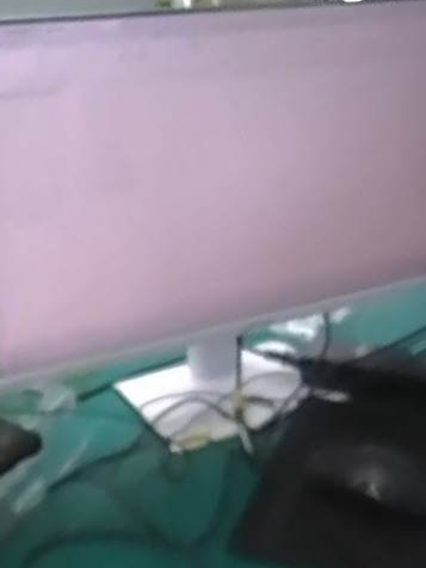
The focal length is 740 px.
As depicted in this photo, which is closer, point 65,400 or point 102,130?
point 102,130

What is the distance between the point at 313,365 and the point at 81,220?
0.305m

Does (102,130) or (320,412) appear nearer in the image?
(102,130)

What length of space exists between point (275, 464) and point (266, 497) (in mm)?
45

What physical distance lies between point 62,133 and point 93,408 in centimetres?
31.9

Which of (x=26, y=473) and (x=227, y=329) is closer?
(x=26, y=473)

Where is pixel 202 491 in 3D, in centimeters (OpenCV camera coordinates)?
(-1.0, 17.2, 64.7)

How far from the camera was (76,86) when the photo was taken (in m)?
0.622

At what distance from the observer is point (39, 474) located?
706mm

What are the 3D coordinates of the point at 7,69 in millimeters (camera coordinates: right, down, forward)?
(-166, -173, 578)

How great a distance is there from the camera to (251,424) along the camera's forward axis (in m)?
0.796

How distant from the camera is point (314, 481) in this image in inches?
25.42

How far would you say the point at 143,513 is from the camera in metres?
0.629

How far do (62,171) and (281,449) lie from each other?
322mm

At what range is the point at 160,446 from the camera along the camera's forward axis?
0.722 metres

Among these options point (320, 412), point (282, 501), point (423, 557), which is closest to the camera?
point (423, 557)

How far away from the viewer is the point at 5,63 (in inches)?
22.66

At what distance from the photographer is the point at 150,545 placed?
59.4cm

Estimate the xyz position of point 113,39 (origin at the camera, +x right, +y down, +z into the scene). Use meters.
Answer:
(-0.085, -0.210, 0.619)

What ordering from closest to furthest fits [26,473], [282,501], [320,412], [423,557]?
[423,557] < [282,501] < [26,473] < [320,412]

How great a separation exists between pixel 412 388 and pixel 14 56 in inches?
19.33

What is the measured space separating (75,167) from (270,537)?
0.350 metres

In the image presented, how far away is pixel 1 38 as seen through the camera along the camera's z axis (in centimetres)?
56.8
